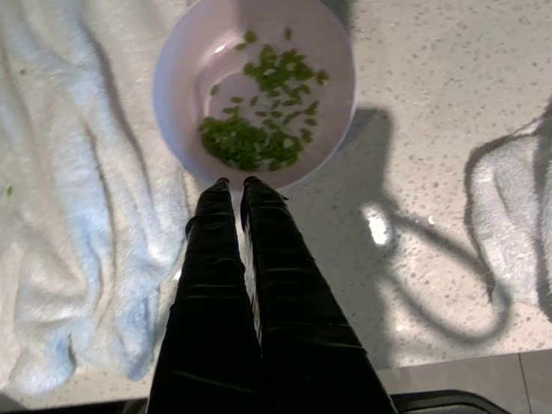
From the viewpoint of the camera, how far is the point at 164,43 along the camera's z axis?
0.27 meters

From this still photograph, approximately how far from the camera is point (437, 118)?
29.9 centimetres

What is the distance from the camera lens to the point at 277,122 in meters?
0.31

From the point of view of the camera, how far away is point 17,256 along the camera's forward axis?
32.2 cm

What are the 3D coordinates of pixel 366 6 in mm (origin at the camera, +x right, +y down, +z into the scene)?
(50, -116, 290)

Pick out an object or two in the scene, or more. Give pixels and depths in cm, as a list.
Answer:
- bowl (204, 58): 30.2 cm

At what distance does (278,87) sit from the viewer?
1.009 feet

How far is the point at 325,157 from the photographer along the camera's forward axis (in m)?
0.29

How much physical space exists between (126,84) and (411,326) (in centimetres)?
24.1

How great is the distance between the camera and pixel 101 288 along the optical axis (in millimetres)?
307

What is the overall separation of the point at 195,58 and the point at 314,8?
0.255 ft

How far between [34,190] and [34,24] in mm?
109

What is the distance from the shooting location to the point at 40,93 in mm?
292

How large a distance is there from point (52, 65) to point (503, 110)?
0.882 feet

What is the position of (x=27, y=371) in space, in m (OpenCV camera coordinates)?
(-0.172, 0.114, 0.306)
